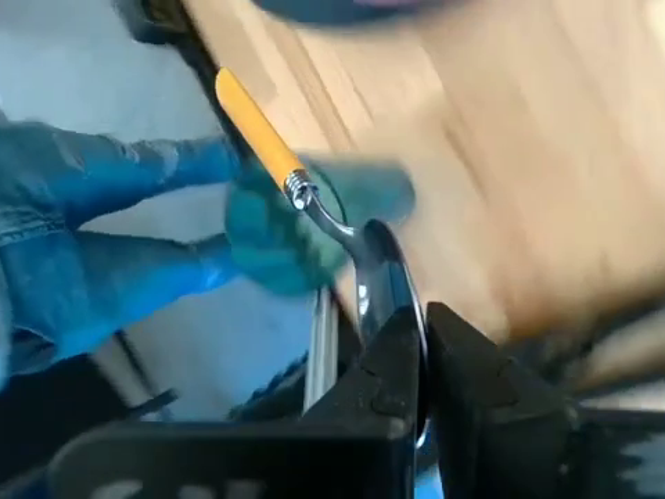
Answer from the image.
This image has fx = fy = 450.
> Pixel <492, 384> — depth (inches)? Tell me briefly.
From the viewpoint of this photo, pixel <492, 384> is 2.5 in away.
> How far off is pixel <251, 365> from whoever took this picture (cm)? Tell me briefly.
Pixel <251, 365> lies at roughly 168.7 cm from the camera.
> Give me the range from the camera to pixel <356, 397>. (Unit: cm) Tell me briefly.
The camera is separated from pixel <356, 397> by 6.3 cm.
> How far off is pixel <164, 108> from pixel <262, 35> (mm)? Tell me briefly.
Pixel <262, 35> and pixel <164, 108> sit about 1361 mm from each other.
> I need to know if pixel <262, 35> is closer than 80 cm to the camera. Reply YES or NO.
YES
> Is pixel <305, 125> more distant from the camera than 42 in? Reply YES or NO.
NO
